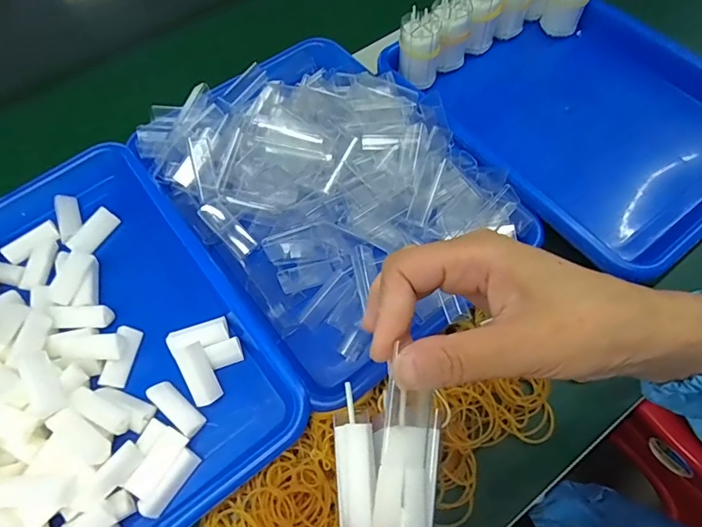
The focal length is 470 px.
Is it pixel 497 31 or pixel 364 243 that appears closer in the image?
pixel 364 243

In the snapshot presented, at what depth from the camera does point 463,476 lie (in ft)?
1.069

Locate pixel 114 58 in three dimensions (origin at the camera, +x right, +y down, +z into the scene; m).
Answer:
(-0.380, -0.328, 0.747)

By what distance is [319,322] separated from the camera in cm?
38.2

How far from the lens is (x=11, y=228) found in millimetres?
420

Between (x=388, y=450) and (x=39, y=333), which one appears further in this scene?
(x=39, y=333)

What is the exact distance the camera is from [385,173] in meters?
0.394

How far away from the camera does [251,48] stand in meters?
0.808

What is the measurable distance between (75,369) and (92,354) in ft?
0.055

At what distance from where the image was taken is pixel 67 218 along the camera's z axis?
42.3cm

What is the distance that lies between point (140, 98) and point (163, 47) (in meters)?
0.094

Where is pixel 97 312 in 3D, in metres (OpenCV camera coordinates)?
(-0.202, 0.039, 0.371)

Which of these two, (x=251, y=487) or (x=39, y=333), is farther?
(x=39, y=333)

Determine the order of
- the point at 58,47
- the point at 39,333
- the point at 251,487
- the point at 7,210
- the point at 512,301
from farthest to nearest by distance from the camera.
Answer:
the point at 58,47 → the point at 7,210 → the point at 39,333 → the point at 251,487 → the point at 512,301

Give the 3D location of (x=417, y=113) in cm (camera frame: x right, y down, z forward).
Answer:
(5.7, -12.8, 39.7)

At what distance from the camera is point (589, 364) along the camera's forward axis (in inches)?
7.38

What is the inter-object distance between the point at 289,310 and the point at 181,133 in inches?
8.05

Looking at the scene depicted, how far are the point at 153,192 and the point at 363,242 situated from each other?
19.6cm

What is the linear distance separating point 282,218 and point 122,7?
573 mm

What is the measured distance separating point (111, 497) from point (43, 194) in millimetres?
277

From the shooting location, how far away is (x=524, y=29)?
0.526 m

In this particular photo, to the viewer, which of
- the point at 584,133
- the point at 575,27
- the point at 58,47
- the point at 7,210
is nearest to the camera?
the point at 7,210

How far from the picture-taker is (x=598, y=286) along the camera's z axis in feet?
0.637
